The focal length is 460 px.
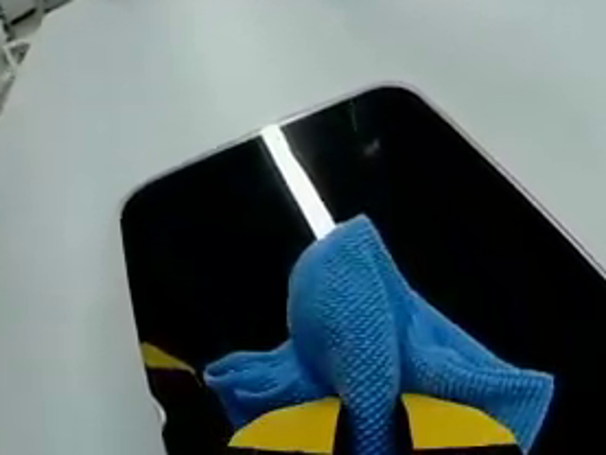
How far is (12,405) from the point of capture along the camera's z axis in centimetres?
16.4

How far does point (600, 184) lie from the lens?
171 mm

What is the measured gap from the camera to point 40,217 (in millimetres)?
240

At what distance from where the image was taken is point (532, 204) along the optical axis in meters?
0.171

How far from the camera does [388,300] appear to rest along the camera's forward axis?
12.8 centimetres

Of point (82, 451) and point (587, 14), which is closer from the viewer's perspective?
point (82, 451)

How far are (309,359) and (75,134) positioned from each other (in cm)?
25.0

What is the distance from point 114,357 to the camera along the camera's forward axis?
0.172 metres

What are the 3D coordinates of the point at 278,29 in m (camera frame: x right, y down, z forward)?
(-0.020, -0.146, 0.320)

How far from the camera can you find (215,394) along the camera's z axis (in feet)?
0.500

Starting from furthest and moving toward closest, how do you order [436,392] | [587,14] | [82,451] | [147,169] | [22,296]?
[587,14]
[147,169]
[22,296]
[82,451]
[436,392]

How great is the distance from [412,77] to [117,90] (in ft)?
0.706

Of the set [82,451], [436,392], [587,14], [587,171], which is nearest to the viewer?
[436,392]

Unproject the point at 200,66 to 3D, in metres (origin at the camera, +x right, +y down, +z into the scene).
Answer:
(-0.075, -0.113, 0.308)

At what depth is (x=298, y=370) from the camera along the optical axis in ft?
0.426

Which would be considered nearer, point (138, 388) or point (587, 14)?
point (138, 388)

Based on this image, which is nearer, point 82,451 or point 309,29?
point 82,451

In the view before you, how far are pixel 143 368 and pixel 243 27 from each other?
273 millimetres

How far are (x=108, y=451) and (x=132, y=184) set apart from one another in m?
0.141

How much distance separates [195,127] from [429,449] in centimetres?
22.1

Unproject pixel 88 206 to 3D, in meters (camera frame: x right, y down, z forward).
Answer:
(-0.119, -0.010, 0.235)

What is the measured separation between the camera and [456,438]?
8.5 centimetres

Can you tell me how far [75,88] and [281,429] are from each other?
347 millimetres
